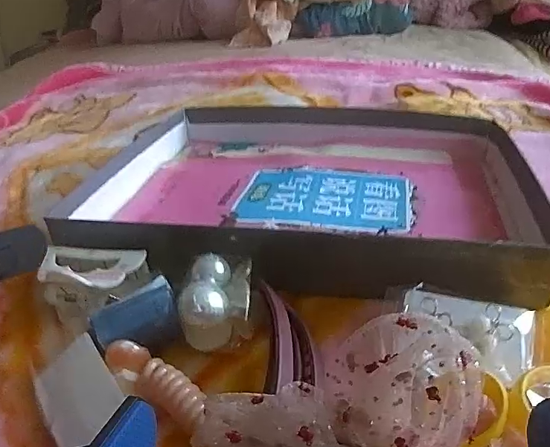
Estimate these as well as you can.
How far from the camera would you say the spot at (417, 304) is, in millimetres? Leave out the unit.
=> 201
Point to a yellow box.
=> Not in frame.
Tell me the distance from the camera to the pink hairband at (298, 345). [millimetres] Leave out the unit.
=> 189
